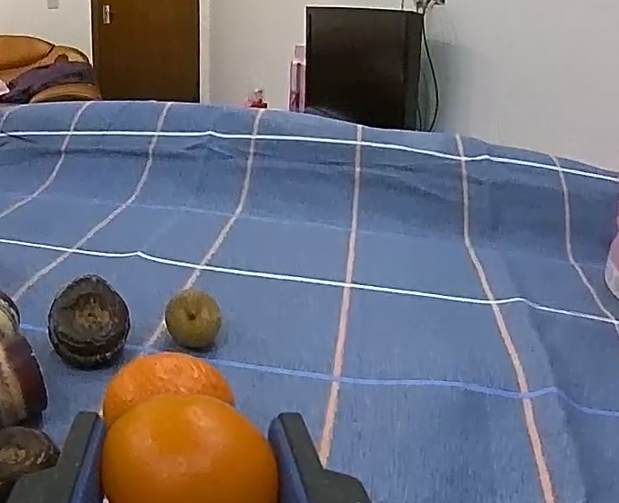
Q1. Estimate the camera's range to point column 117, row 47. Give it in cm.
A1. About 404.3 centimeters.

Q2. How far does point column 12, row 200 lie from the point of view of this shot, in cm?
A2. It's roughly 41.3 centimeters from the lens.

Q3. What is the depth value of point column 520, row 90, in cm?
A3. Roughly 137.2 centimeters from the viewpoint.

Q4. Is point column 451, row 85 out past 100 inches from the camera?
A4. no

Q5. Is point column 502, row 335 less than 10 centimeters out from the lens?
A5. no

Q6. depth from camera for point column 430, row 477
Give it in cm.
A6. The camera is 18.9 centimeters from point column 430, row 477.

